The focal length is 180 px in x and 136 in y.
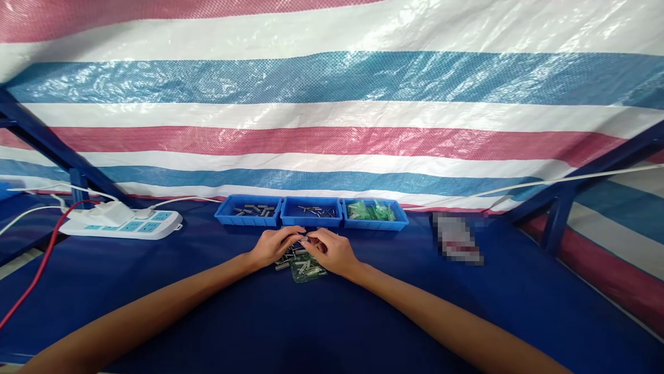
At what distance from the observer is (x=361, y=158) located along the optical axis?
39.6 centimetres

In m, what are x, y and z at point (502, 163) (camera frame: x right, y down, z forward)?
(0.357, -0.065, 0.425)

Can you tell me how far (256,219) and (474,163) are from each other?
50.4cm

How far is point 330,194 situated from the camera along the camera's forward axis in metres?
0.47

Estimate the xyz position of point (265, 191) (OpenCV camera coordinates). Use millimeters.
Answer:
(-180, 17, 451)

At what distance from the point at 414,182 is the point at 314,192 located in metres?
0.24

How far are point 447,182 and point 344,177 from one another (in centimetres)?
24.1

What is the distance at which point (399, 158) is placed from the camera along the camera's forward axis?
401mm

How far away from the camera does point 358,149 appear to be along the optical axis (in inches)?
14.87

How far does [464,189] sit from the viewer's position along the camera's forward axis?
47.1 cm

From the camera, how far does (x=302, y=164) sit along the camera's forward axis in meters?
0.40

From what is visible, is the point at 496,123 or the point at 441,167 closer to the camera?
the point at 496,123

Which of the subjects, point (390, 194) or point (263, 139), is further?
point (390, 194)

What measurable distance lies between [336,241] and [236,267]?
0.616 ft

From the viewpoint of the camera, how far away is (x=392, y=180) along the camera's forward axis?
0.45 meters

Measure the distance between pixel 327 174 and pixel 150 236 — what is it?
439 millimetres

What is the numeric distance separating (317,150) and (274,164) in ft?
0.36

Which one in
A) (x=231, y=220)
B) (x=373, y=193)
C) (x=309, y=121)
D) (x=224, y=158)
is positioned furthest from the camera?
(x=373, y=193)

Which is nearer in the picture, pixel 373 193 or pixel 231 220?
pixel 231 220

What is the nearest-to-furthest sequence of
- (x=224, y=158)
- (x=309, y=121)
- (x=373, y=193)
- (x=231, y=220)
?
(x=309, y=121) < (x=224, y=158) < (x=231, y=220) < (x=373, y=193)

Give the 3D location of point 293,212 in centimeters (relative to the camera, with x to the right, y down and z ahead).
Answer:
(-10.9, 9.3, 47.3)

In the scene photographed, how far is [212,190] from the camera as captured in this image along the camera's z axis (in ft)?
1.49

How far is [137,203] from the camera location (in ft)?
1.56
